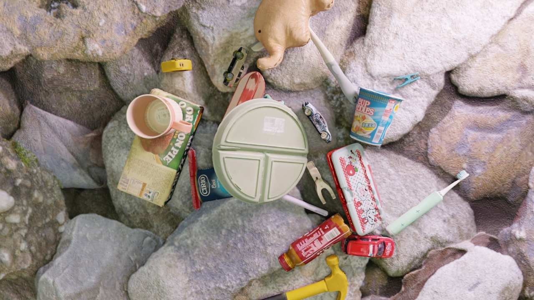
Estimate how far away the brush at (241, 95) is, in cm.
83.4
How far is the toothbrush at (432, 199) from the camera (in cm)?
87.1
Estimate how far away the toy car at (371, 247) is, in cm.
87.9
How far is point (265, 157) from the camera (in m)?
0.799
